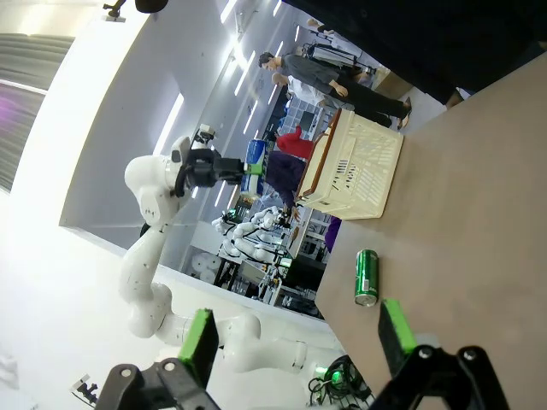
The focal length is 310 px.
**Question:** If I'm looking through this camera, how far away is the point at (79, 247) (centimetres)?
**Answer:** About 142.1 cm.

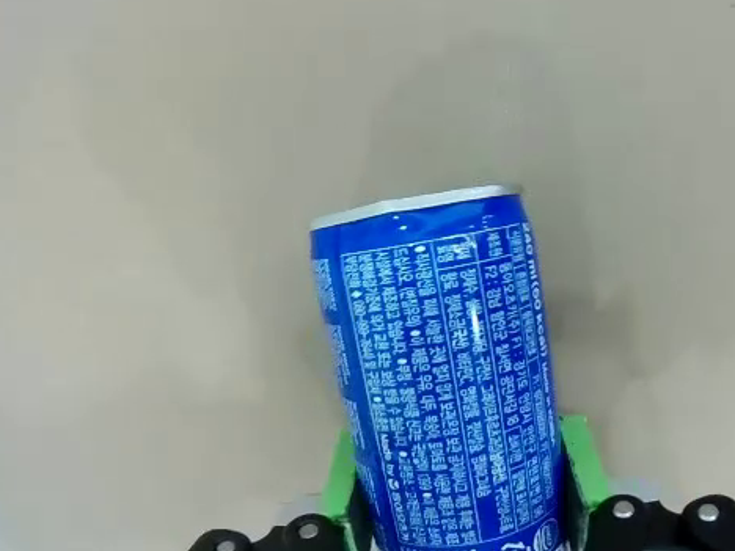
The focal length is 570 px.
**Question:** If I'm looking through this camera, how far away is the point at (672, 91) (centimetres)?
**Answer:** About 11.8 cm.

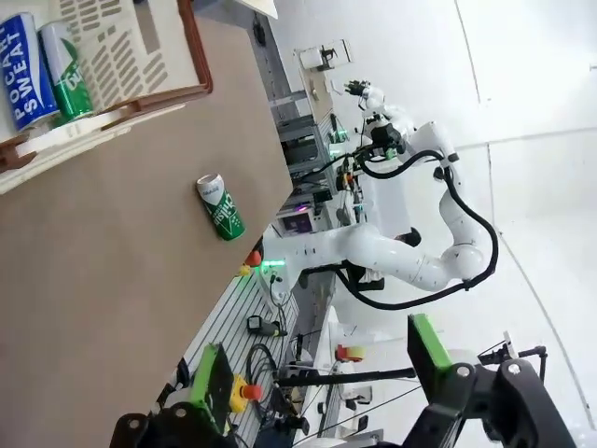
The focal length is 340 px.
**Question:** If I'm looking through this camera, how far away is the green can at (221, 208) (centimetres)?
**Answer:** About 63.9 cm.

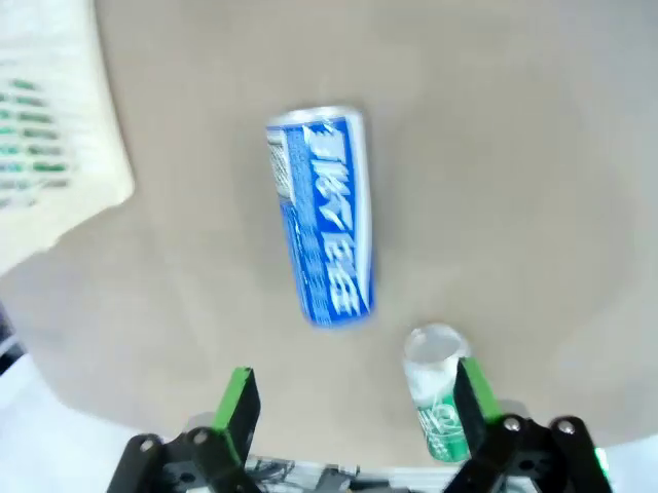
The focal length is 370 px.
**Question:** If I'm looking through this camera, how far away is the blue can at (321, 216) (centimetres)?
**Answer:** About 19.3 cm.

